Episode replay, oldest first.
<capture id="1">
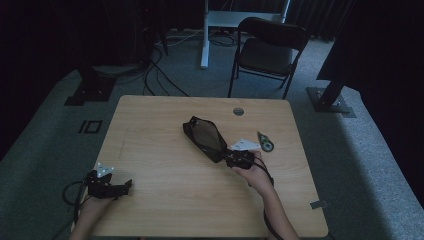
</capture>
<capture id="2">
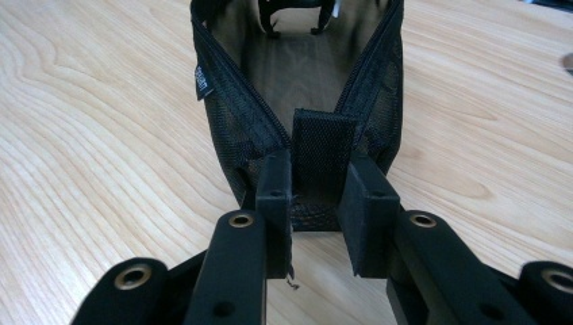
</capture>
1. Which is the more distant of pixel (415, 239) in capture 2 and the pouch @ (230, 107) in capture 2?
The pouch @ (230, 107) in capture 2
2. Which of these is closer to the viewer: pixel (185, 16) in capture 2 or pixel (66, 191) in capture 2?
Pixel (66, 191) in capture 2
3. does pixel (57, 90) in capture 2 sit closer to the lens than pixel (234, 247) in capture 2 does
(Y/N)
N
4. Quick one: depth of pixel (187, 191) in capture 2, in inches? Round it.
7 inches
